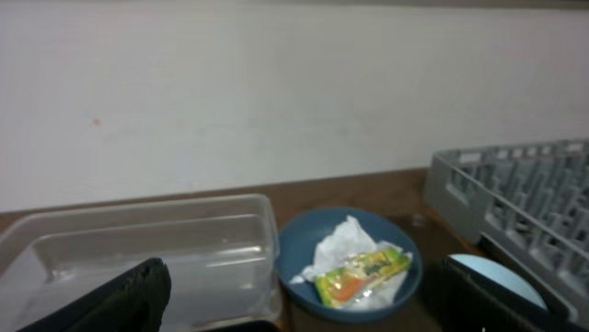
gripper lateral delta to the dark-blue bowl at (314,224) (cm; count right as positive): +3
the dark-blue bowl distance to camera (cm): 49
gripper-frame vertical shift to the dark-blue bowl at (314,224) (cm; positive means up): -23
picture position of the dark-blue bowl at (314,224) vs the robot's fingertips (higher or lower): higher
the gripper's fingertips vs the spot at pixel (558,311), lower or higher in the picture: higher
